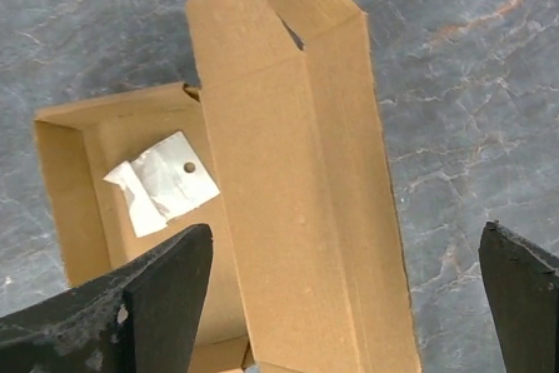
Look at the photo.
The box @ (308,281) is the target. Which way does the small white packet have to move in the image to reach it, right or left? Right.
From what you can see on screen, is the box @ (308,281) up or down from the small white packet? Down.
would the gripper's fingertips end up short of the small white packet after going 8.9 centimeters forward? Answer yes or no. Yes.
